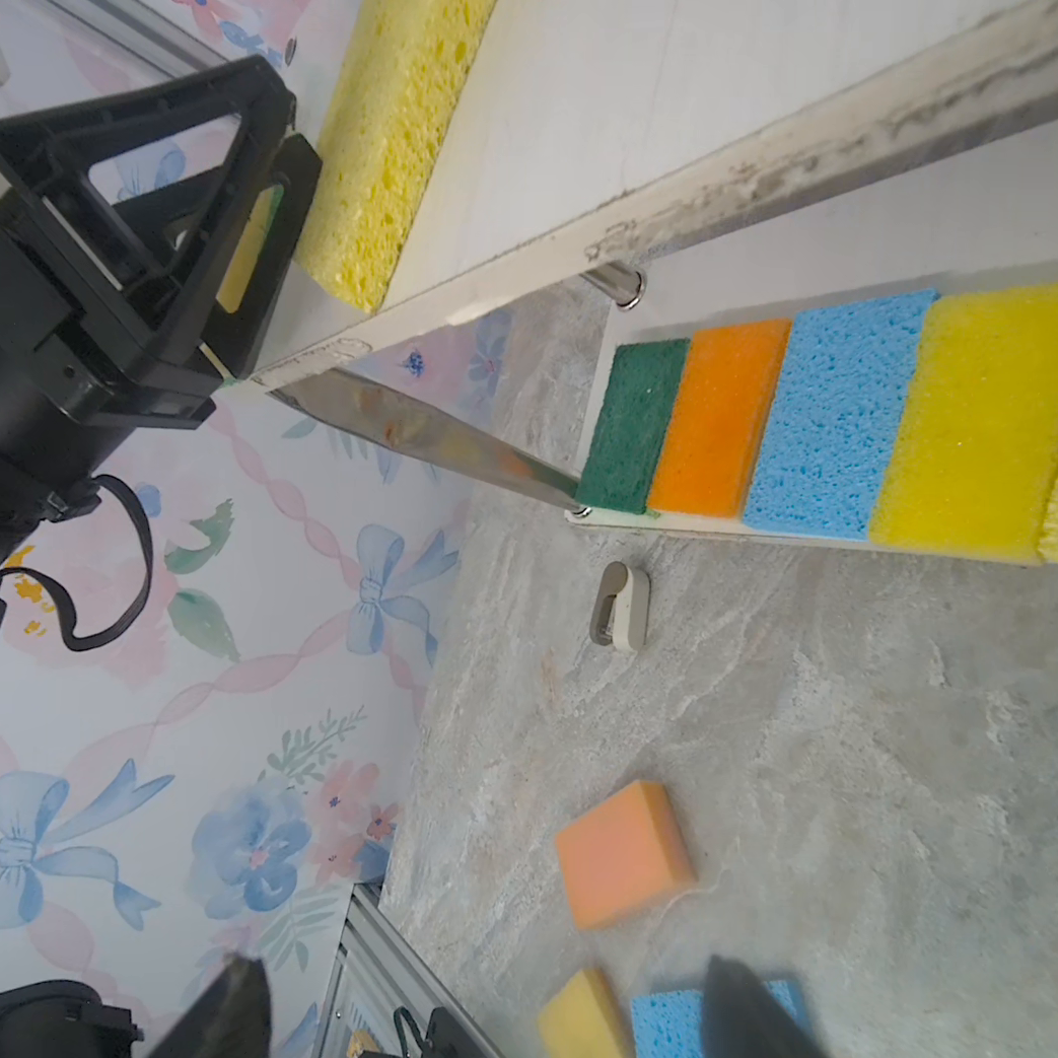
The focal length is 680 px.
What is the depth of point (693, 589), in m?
0.526
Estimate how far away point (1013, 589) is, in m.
0.361
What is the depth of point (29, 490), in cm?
22.8
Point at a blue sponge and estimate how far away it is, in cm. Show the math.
Position in the image: (855, 344)
Edges: (776, 390), (899, 425)
Span in the image = √((899 - 776)² + (425 - 390)²) = 128 px
Physical span ≈ 7.3 cm
Depth = focal length · physical span / span in the image = 680 · 7.3 / 128 = 38.8 cm
